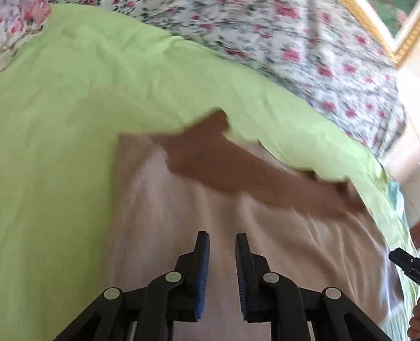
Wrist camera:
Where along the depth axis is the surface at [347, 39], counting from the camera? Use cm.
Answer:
It's about 40.1 cm away.
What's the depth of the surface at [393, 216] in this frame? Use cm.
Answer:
About 57.7 cm.
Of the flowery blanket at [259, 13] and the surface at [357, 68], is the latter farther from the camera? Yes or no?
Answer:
yes
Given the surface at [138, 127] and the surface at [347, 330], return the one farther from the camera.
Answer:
The surface at [138, 127] is farther.
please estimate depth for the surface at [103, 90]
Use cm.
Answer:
Roughly 27.3 cm.
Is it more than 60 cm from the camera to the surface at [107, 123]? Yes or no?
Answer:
no
